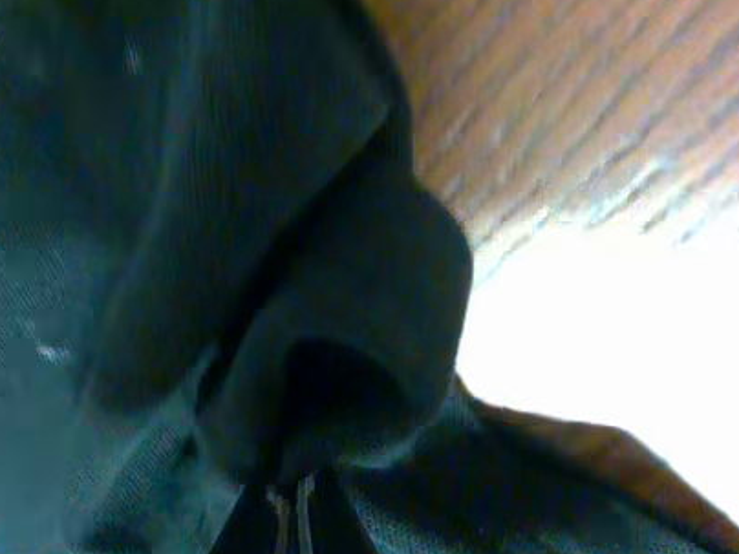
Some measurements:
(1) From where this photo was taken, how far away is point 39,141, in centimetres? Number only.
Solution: 9.7
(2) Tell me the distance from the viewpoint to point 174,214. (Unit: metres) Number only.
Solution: 0.096
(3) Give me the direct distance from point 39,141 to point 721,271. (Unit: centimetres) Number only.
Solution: 11.4
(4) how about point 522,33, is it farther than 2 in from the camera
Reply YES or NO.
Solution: YES
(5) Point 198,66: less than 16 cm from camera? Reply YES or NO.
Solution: YES
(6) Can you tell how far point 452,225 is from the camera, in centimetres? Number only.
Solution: 9.9
